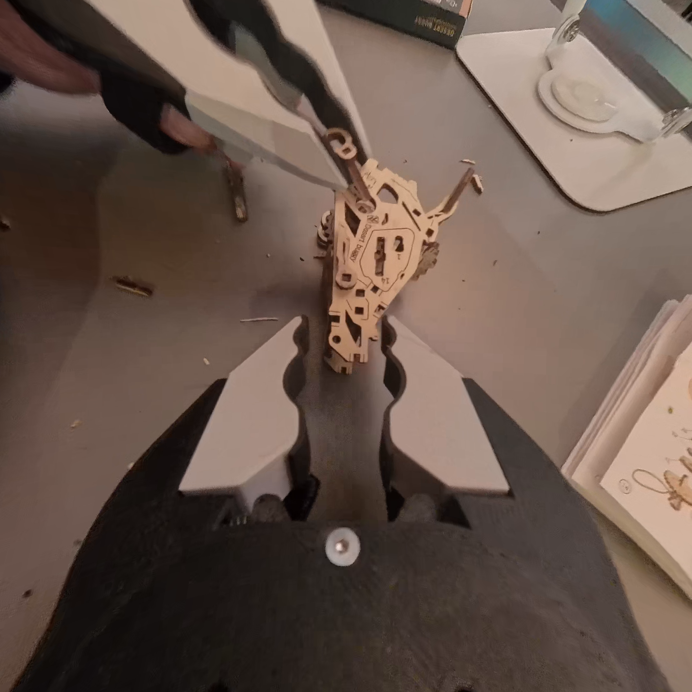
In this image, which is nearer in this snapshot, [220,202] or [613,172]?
[220,202]

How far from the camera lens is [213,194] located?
19.1 cm

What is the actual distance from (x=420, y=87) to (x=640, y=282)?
24.0 centimetres

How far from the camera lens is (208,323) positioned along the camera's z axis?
0.532 feet

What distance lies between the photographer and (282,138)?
0.368ft

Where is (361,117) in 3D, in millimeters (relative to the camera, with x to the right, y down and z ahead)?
(13, -185, 235)

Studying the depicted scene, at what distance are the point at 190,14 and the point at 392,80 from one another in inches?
8.76

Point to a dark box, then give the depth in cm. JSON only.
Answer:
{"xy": [423, 18], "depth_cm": 26.9}

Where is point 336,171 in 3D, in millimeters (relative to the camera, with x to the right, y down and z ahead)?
(-4, -74, 123)

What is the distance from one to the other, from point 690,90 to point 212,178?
50.3cm

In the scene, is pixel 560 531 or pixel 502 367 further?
pixel 502 367

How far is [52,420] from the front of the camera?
0.137 m

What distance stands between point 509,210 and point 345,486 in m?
0.226

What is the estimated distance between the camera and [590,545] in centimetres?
5.4

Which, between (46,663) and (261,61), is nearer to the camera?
(46,663)

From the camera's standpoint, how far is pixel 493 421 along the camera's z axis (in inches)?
3.08

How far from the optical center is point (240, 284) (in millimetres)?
173

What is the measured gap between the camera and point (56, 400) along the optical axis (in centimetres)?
14.0
